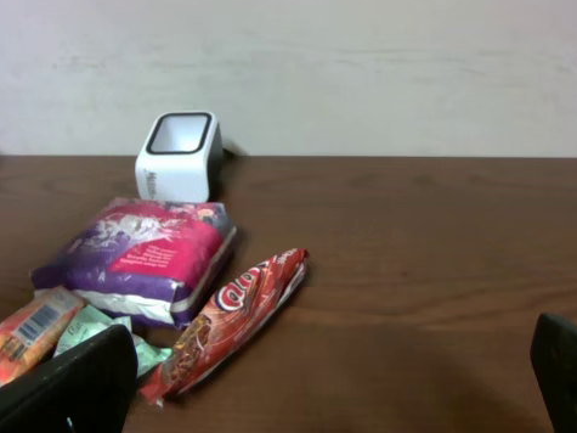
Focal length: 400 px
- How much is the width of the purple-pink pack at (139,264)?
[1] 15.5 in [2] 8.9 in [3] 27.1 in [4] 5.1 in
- [4] 5.1 in
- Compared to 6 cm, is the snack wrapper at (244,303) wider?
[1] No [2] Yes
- [1] No
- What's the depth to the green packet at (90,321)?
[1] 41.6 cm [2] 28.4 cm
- [2] 28.4 cm
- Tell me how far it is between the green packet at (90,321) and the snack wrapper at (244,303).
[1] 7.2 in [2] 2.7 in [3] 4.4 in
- [3] 4.4 in
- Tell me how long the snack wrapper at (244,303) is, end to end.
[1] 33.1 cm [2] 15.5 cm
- [2] 15.5 cm
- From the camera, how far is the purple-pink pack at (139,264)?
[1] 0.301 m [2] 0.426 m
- [1] 0.301 m
